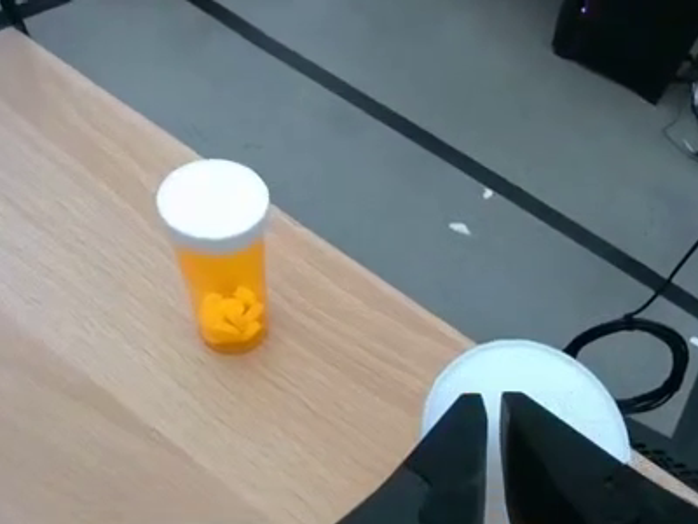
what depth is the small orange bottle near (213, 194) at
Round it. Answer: 14 centimeters
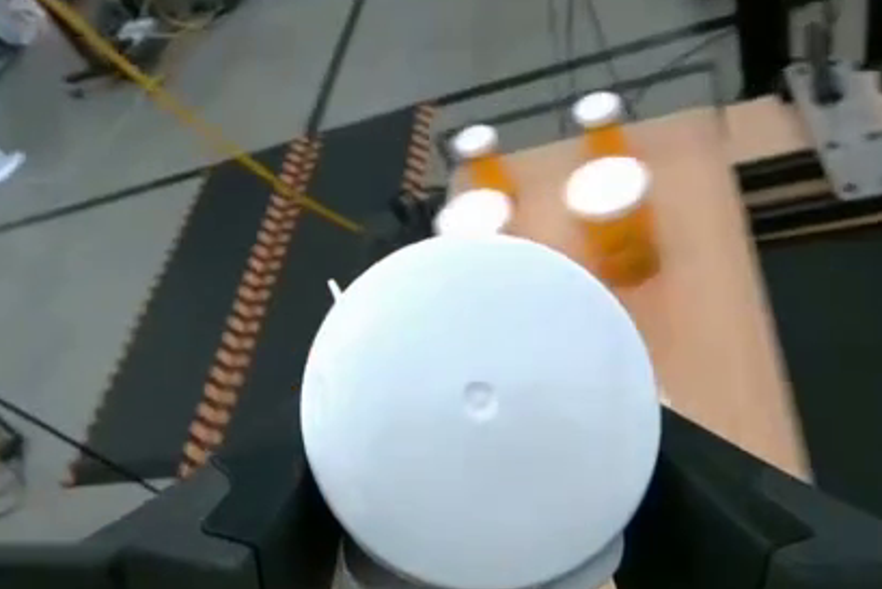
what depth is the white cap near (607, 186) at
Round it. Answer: 38 centimeters
